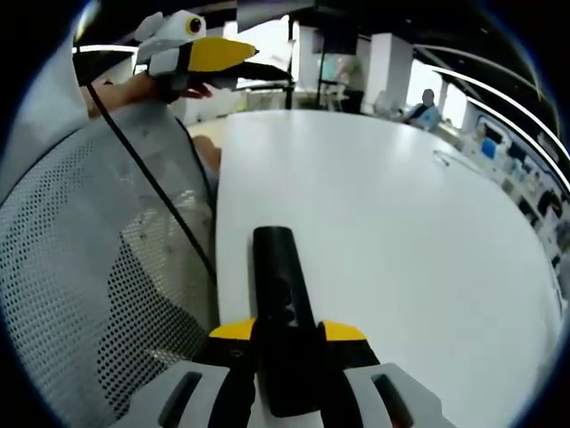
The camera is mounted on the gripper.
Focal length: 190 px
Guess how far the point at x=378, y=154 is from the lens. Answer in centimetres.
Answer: The camera is 35.5 centimetres from the point at x=378, y=154.
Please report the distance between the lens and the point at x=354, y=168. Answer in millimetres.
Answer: It's about 293 millimetres away.
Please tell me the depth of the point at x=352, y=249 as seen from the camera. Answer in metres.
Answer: It's roughly 0.172 metres from the lens.
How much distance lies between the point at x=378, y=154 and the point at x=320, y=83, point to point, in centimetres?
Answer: 163.9 centimetres or so.
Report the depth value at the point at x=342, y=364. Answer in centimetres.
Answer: Close to 6.1 centimetres.
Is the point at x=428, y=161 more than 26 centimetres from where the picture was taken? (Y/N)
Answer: Y
